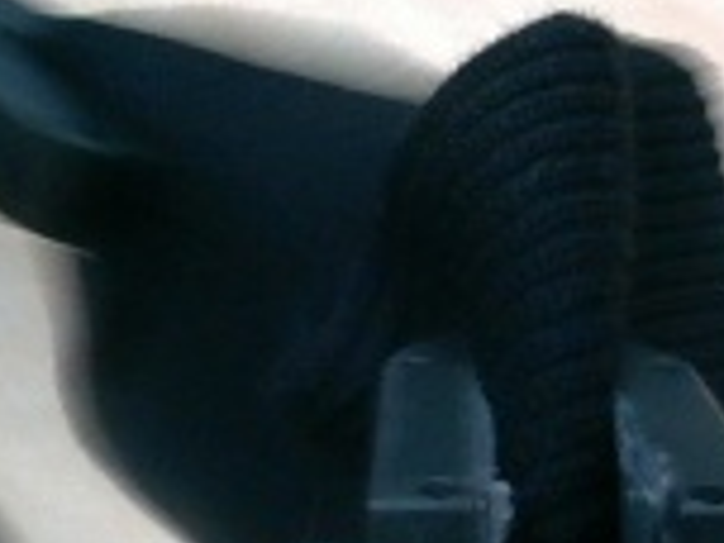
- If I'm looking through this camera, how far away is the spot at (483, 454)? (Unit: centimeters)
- 7.9 centimeters
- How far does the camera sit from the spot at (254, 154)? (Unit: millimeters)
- 130 millimeters
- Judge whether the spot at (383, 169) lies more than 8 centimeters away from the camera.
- yes
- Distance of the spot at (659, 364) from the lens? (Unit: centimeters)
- 9.3 centimeters
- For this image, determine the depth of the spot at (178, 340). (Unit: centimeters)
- 14.4 centimeters
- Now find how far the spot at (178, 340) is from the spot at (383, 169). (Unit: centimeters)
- 4.5 centimeters
